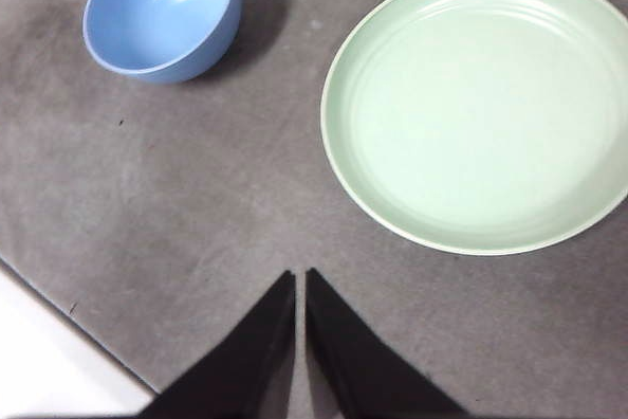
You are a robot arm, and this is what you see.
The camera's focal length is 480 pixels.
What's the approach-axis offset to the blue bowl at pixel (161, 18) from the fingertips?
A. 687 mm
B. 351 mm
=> B
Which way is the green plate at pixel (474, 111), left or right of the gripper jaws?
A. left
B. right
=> B
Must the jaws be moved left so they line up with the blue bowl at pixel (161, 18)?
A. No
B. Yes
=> B
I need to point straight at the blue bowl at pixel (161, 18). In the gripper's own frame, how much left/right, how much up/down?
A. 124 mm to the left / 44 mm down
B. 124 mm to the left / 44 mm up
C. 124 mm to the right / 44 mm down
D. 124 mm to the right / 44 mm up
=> B
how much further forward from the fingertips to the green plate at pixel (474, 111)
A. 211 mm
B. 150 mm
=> A
